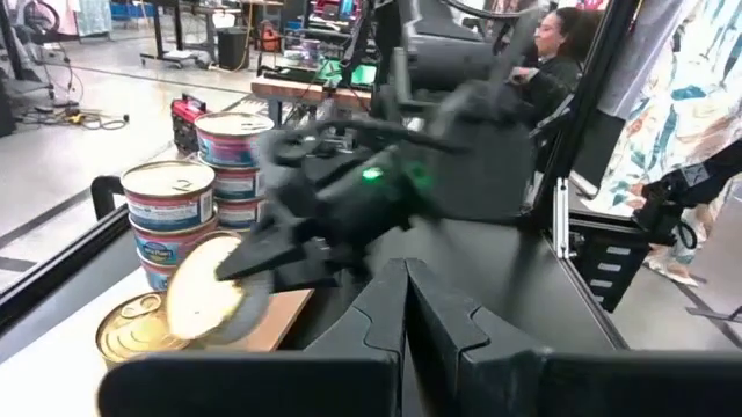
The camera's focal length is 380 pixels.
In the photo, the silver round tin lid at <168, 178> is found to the left of the gripper.
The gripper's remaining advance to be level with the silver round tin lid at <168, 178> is 0.271 metres.
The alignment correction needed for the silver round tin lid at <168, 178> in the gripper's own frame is 0.219 metres to the left and 0.042 metres down.
